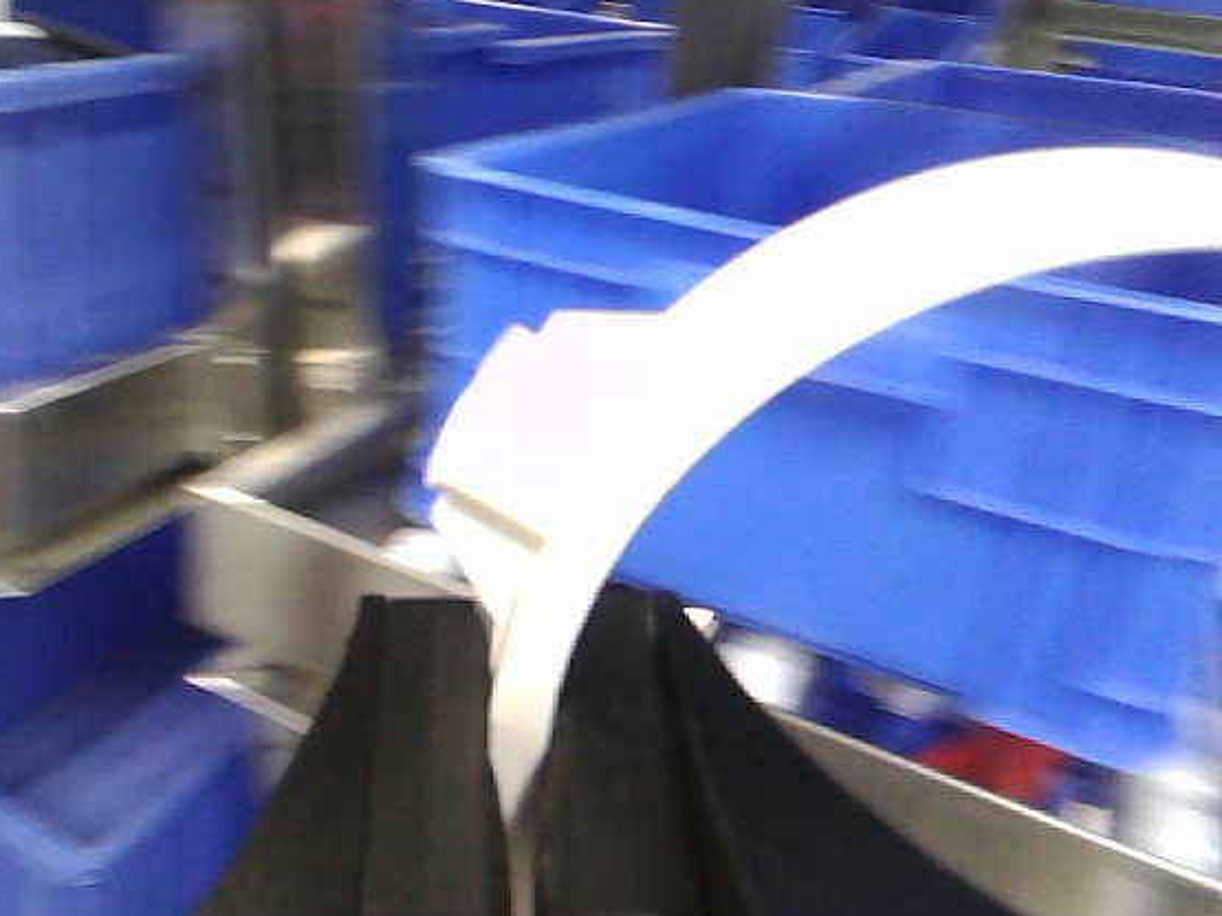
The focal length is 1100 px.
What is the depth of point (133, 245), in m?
0.580
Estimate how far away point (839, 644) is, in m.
0.444
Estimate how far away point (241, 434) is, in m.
0.625
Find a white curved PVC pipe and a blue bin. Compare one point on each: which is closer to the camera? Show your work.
White curved PVC pipe: pixel (584, 415), depth ≈ 11.5 cm
Blue bin: pixel (5, 236), depth ≈ 52.0 cm
Comparison: 11.5 < 52.0
Closer: white curved PVC pipe
